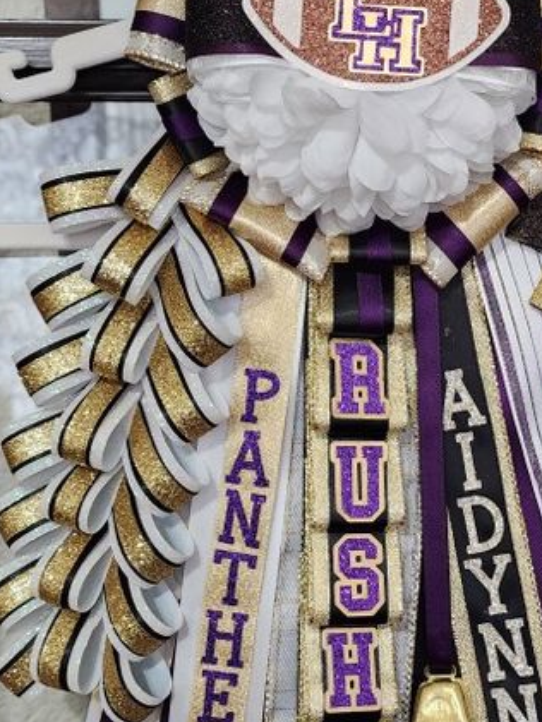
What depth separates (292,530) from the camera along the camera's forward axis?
0.47m

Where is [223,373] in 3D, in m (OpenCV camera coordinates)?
(-0.02, 0.01, 0.47)

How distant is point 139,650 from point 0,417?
0.63ft

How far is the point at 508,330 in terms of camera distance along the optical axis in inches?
18.9

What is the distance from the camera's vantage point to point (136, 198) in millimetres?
470

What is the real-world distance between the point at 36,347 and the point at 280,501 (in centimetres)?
14

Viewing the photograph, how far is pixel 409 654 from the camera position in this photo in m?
0.46

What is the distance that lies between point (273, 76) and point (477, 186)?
0.10 meters

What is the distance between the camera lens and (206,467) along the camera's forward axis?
1.54 ft

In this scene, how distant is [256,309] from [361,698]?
18cm

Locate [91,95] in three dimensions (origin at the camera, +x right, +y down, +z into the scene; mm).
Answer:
(-93, -139, 562)

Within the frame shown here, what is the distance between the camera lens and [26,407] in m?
0.60

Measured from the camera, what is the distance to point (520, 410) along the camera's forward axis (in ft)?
1.58

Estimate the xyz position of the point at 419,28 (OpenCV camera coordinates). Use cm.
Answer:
(6, -14, 43)

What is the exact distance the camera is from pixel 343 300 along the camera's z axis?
463 millimetres

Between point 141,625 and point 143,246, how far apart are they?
168 mm

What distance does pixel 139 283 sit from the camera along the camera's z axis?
0.46 meters

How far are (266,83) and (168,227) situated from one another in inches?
3.3
